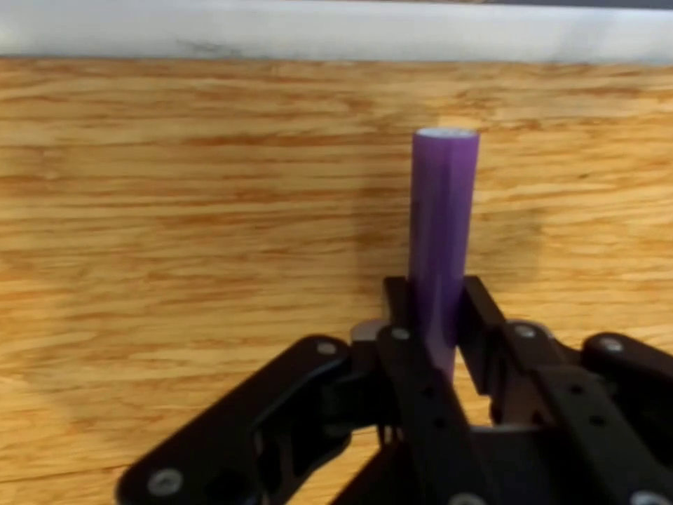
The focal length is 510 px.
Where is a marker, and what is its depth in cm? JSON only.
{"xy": [444, 203], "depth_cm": 14.5}
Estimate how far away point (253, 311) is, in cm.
17.5
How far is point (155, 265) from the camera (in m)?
0.164
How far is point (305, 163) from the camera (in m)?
0.164
